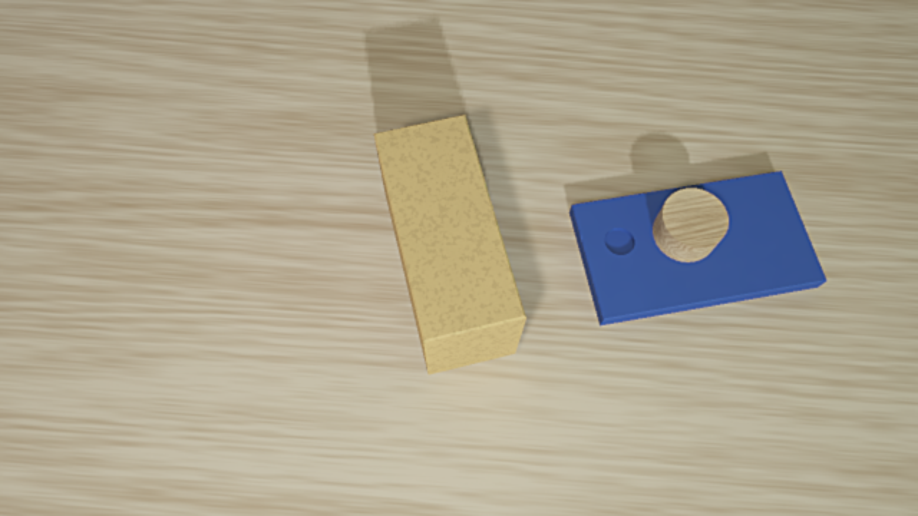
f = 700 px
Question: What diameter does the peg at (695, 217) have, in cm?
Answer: about 2.9 cm

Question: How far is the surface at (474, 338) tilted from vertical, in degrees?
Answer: about 0 deg

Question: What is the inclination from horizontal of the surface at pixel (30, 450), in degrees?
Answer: about 0 deg

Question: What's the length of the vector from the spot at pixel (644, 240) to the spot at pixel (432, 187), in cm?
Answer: about 10.5 cm

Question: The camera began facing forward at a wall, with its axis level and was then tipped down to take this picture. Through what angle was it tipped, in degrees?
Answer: about 67 deg

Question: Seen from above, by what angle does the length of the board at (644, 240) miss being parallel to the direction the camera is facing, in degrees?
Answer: about 79 deg

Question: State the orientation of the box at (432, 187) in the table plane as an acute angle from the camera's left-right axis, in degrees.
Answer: about 76 deg

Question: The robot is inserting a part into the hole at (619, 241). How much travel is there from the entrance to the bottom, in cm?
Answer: about 0.3 cm

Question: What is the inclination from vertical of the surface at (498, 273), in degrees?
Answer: about 90 deg

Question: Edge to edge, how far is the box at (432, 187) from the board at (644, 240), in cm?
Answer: about 4.0 cm

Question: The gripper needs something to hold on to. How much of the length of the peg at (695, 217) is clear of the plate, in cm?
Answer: about 1.6 cm

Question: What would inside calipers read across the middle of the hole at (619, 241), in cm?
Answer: about 1.4 cm

